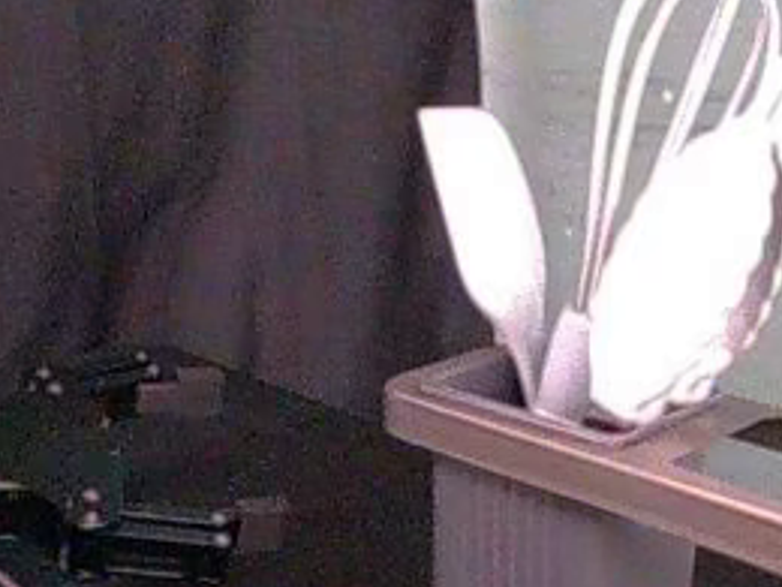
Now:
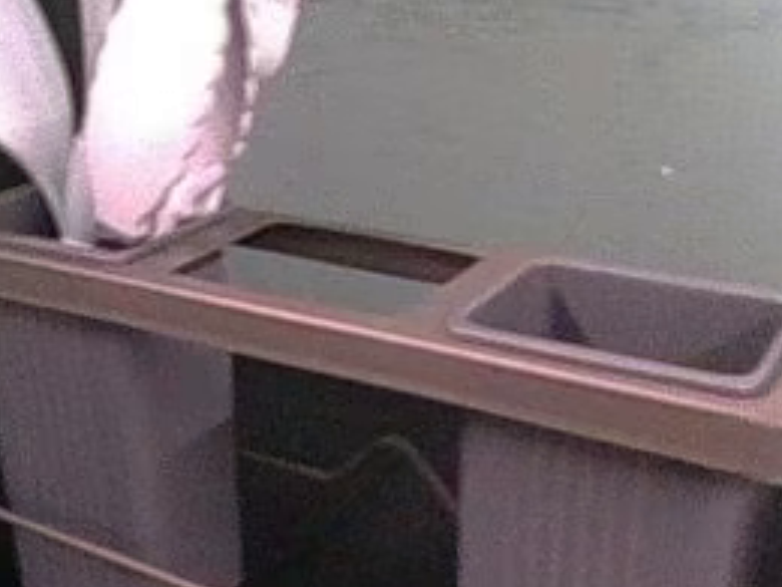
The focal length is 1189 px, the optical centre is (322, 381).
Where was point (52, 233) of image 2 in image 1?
[522, 402]
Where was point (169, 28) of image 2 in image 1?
[710, 213]
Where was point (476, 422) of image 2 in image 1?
out of view
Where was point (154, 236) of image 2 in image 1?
[647, 421]
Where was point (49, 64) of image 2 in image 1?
[533, 233]
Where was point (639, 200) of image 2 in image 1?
out of view
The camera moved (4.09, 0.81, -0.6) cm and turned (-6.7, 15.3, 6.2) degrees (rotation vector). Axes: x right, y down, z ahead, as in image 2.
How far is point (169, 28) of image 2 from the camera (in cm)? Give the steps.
Same point in image 1: (710, 213)
Lens distortion: small
Corrected for the turn = (710, 213) rotated by (6.7, -15.3, -6.2) degrees = (358, 56)
Shift in x = 358 − 169 = 189 px
Pixels from centre = 358 − 322 = 36 px
Depth = (focal length × move right − pixels from centre × move ahead) ÷ shift = (1189 × 4.09 − 36 × (-0.6)) ÷ 189 = (4863.01 − (-21.6)) ÷ 189 = 4884.61 ÷ 189 = 25.8 cm
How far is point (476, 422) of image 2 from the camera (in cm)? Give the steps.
Same point in image 1: out of view, so can't triangulate
Estimated depth ≈ 25.1 cm
